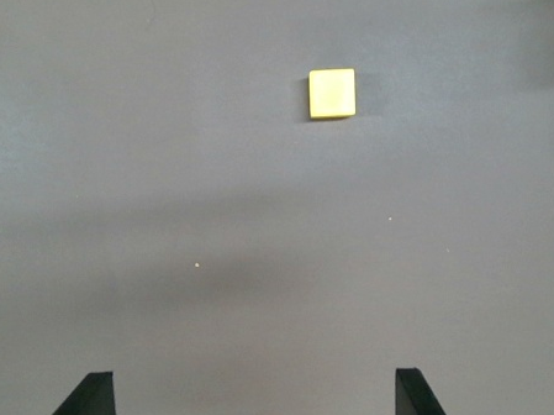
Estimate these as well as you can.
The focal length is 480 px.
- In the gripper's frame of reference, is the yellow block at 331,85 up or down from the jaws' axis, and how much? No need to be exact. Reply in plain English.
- The gripper's vertical error to the yellow block at 331,85, expressed in its own frame, is 6 in up.
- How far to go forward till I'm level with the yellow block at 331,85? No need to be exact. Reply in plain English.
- Along the tool axis, the yellow block at 331,85 sits beyond the tool tip by 15 in.
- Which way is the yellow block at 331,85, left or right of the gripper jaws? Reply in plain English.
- Measured against the claw, the yellow block at 331,85 lies right.
